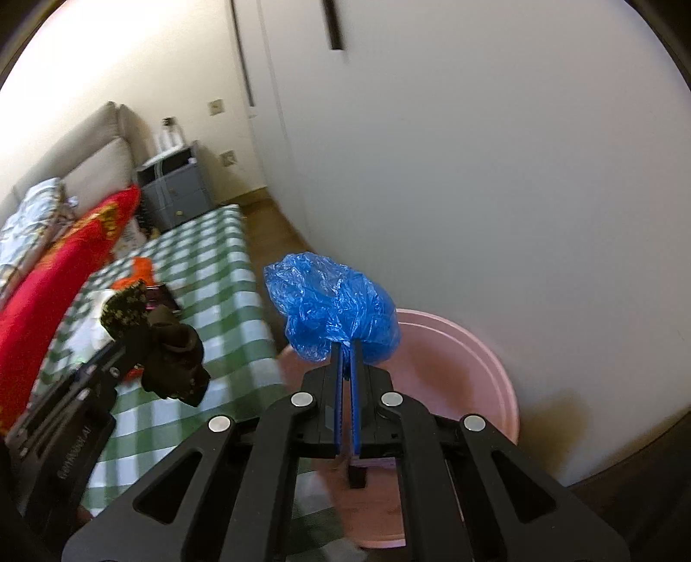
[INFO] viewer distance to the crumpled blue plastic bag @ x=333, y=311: 0.128 m
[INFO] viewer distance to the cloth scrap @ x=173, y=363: 0.127 m
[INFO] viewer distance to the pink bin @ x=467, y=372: 0.259 m
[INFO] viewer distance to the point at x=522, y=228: 0.159 m
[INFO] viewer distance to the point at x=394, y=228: 0.335 m
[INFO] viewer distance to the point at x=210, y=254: 0.420 m
